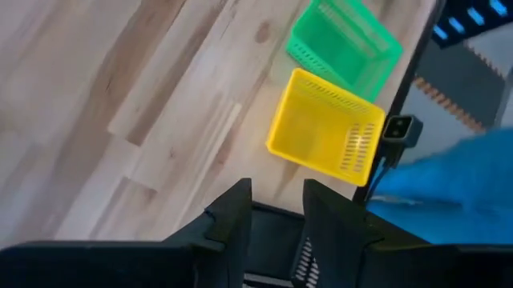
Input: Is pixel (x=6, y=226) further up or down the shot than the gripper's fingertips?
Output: Down
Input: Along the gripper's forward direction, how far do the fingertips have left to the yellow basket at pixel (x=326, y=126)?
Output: ~11.6 in
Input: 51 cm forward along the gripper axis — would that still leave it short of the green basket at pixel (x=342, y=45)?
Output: Nope
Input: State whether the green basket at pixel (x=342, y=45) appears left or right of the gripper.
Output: Right
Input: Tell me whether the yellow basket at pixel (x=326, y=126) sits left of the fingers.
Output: Nope
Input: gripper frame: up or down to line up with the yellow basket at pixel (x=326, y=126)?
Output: Down
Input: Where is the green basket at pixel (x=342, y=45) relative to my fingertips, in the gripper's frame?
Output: Right by 4.9 in, up by 2.6 in, forward by 13.8 in
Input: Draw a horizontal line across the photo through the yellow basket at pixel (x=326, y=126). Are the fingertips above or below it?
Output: Below
